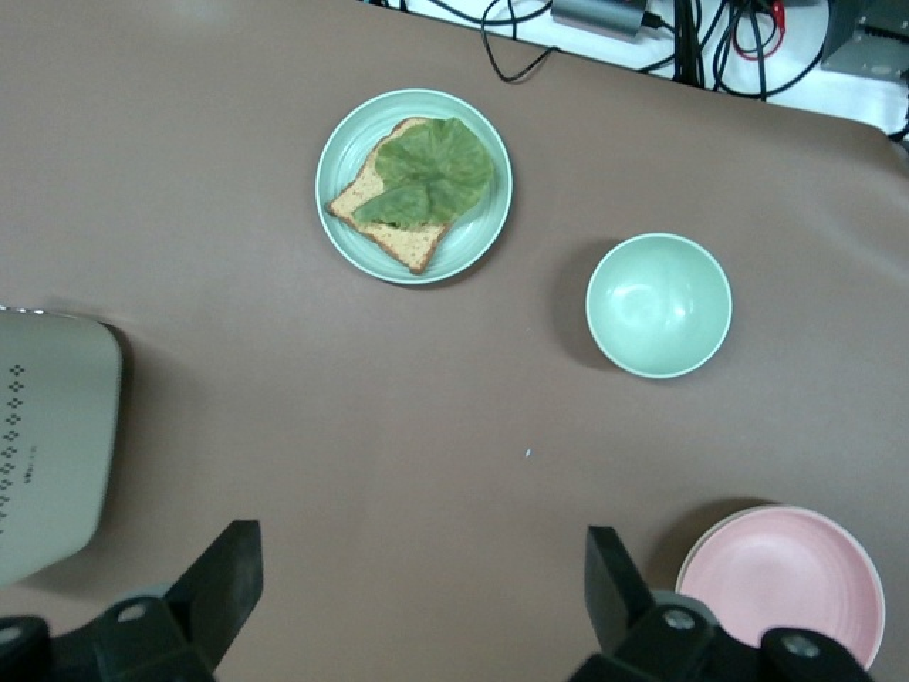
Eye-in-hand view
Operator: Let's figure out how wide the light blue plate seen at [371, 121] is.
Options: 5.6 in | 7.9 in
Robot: 7.9 in
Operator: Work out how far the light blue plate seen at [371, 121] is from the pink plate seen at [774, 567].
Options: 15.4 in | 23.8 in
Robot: 23.8 in
